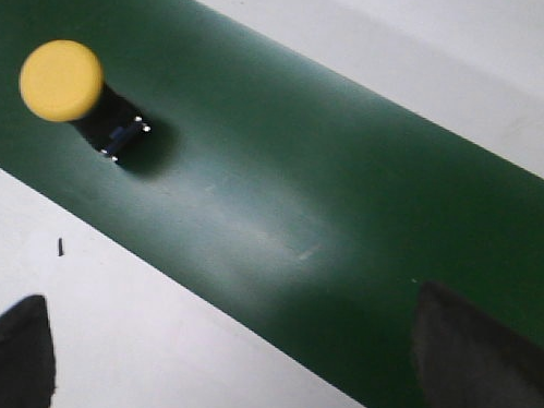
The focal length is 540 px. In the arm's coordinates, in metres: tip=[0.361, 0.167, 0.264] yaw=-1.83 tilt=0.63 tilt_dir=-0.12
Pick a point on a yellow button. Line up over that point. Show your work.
Yellow button: pixel (62, 71)
Spot straight below the gripper: (273, 330)
Gap right in the picture ~ -0.073 m
Gap up in the picture ~ 0.100 m
Picture right, in the arm's axes = (cos(yaw), sin(yaw)) = (cos(-1.83), sin(-1.83)) = (-0.256, -0.967)
Picture up, in the arm's axes = (-sin(yaw), cos(yaw)) = (0.967, -0.256)
Move = gap right * picture right + gap up * picture up = -0.073 * (-0.256, -0.967) + 0.100 * (0.967, -0.256) = (0.115, 0.045) m
Goal = tip + move = (0.361, 0.167) + (0.115, 0.045) = (0.476, 0.212) m
Length of the move = sqrt(0.115**2 + 0.045**2) = 0.123 m
Lined up before the move (within 0.02 m)? 0.123 >= 0.02, so no
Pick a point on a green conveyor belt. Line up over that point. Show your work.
Green conveyor belt: pixel (298, 199)
Spot straight below the gripper: (273, 330)
Gap right in the picture ~ 0.017 m
Gap up in the picture ~ 0.070 m
Picture right, in the arm's axes = (cos(yaw), sin(yaw)) = (cos(-1.83), sin(-1.83)) = (-0.256, -0.967)
Picture up, in the arm's axes = (-sin(yaw), cos(yaw)) = (0.967, -0.256)
Move = gap right * picture right + gap up * picture up = 0.017 * (-0.256, -0.967) + 0.070 * (0.967, -0.256) = (0.063, -0.034) m
Goal = tip + move = (0.361, 0.167) + (0.063, -0.034) = (0.424, 0.133) m
Length of the move = sqrt(0.063**2 + (-0.034)**2) = 0.072 m
Lined up before the move (within 0.02 m)? 0.072 >= 0.02, so no
